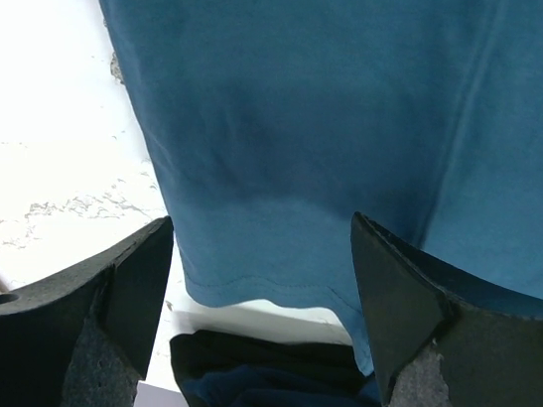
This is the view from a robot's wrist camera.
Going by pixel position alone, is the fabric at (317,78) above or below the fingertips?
above
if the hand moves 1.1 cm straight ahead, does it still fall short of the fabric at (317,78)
yes
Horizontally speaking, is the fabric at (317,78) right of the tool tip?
yes
